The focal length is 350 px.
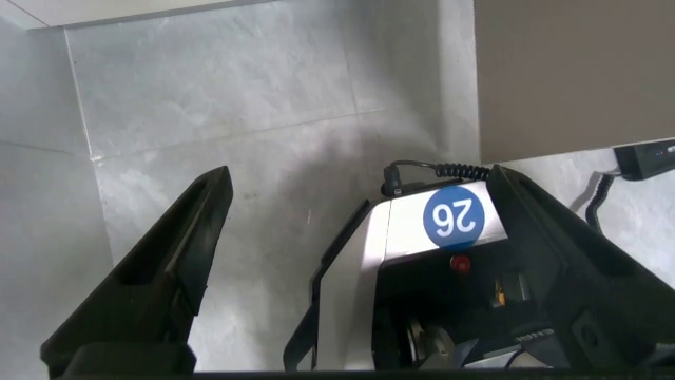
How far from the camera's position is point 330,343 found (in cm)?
51.0

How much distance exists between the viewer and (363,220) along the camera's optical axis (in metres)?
0.509

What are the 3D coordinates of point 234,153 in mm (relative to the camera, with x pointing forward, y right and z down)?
(727, -214, -89)

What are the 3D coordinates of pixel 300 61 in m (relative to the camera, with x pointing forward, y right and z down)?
(0.736, -0.076, -0.288)

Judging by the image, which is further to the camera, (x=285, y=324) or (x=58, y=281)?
(x=285, y=324)

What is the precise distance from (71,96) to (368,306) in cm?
68.1

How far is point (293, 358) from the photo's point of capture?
0.534 meters

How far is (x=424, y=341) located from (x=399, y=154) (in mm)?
402

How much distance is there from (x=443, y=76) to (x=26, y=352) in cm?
88.4

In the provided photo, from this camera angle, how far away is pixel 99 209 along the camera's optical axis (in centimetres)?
69.2

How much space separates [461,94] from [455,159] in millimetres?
149

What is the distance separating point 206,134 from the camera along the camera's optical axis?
2.366 ft

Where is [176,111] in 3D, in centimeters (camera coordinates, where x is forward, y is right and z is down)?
(71.4, -33.2, -17.6)

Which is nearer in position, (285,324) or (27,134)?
(27,134)

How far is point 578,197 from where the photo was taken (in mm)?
811

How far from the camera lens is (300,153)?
74.1cm

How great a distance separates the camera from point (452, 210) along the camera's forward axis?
1.695ft

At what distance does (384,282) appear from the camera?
51.2 cm

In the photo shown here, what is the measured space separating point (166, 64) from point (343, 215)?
1.600 ft

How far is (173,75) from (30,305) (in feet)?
1.561

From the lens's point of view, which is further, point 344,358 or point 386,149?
point 386,149
